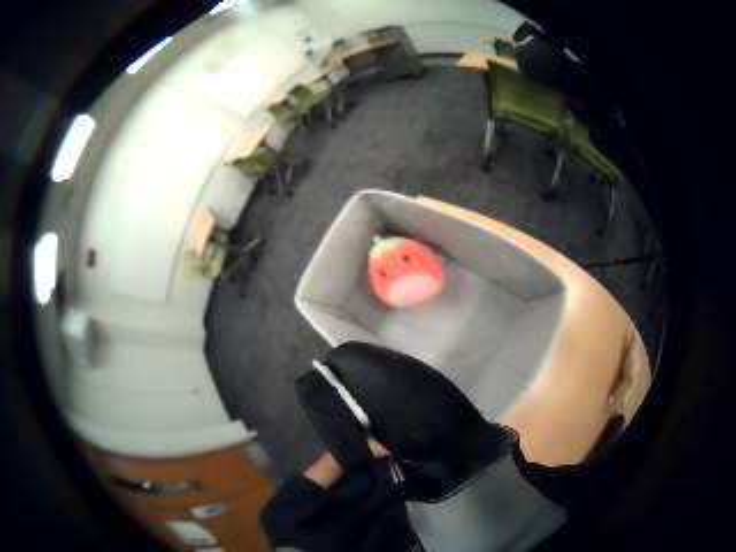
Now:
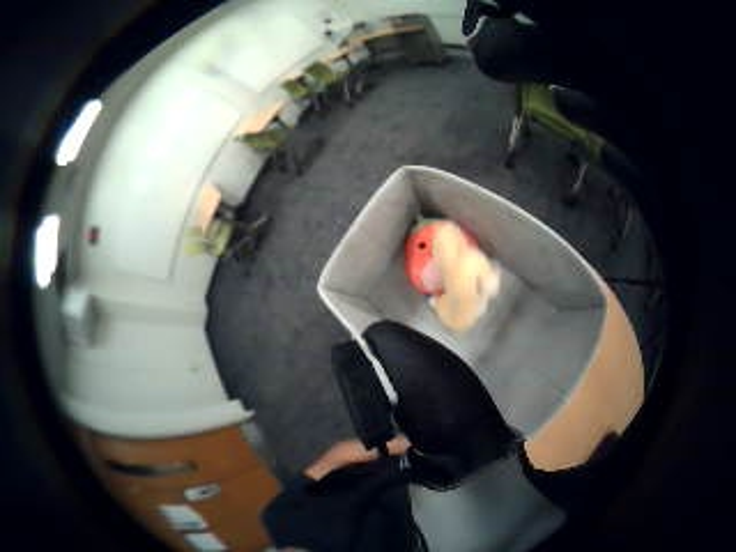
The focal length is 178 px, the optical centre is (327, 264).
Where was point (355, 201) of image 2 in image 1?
hidden
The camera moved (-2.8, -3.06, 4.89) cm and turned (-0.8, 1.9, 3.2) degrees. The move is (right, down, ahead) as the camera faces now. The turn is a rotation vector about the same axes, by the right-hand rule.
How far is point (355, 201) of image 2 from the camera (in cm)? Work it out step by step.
In image 1: hidden, so can't triangulate
Depth by eye ≈ 147.5 cm
